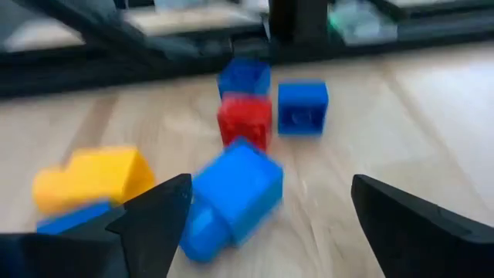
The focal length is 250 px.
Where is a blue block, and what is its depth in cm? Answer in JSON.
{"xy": [237, 186], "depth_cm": 11.7}
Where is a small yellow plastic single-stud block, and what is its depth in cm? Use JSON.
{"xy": [106, 173], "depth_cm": 12.9}
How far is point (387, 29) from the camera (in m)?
0.224
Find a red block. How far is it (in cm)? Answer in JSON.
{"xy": [244, 113], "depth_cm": 15.2}
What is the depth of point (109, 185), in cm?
12.4
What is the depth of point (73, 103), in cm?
22.7
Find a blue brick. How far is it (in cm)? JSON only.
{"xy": [244, 77], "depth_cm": 18.9}
